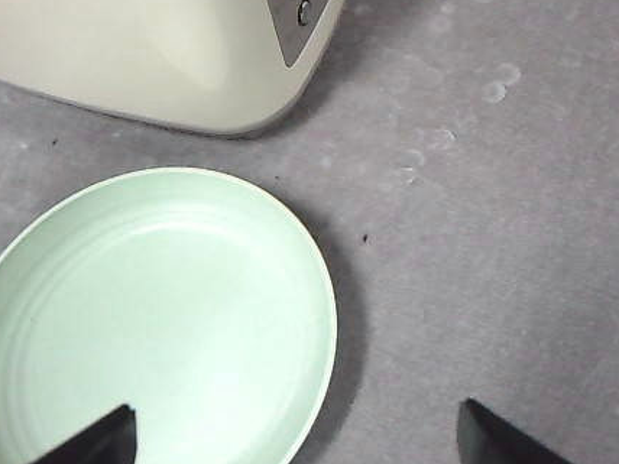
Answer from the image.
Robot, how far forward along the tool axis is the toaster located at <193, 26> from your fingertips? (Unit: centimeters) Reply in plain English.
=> For the fingertips to be even with the toaster located at <193, 26>, the arm must advance 22.0 centimeters.
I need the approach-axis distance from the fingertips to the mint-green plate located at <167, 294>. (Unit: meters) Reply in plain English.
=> The approach-axis offset between the TCP and the mint-green plate located at <167, 294> is 0.221 meters.
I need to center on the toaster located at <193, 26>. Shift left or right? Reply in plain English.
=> In this image, the toaster located at <193, 26> sits on the gripper's left.
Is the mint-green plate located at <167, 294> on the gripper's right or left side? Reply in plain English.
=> To reach the mint-green plate located at <167, 294>, the hand has to go left.
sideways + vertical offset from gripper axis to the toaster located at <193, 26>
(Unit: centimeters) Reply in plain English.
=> The in-plane displacement from the gripper axis to the toaster located at <193, 26> amounts to 4.9 centimeters left and 6.6 centimeters up.
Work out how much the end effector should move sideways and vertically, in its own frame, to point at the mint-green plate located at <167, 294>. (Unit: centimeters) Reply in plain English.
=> The sideways and vertical offset from the gripper's axis to the mint-green plate located at <167, 294> is 7.1 centimeters left and 7.0 centimeters down.
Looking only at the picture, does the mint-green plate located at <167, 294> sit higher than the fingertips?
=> Yes.
